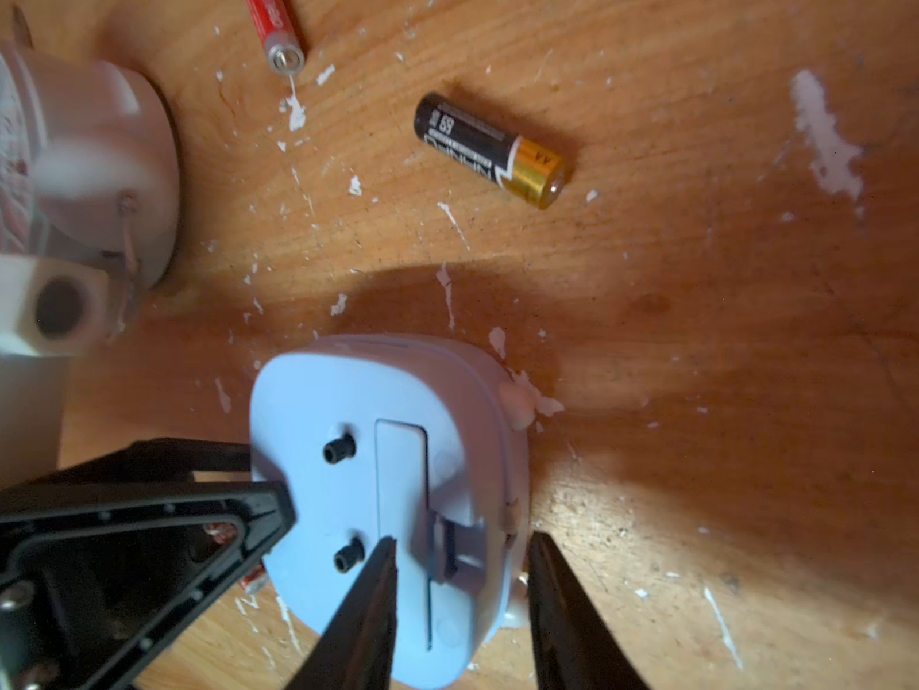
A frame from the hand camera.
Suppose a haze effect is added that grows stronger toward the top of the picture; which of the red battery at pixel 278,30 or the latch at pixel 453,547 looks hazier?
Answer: the red battery
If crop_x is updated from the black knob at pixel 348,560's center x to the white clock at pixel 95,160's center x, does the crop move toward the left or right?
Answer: left
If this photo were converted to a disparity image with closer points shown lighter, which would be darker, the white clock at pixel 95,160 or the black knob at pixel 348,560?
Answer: the white clock
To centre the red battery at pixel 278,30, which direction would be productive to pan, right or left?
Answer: left
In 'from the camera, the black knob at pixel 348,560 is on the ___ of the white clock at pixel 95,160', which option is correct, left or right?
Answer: right
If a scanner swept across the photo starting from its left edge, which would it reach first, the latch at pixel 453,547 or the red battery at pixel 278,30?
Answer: the red battery
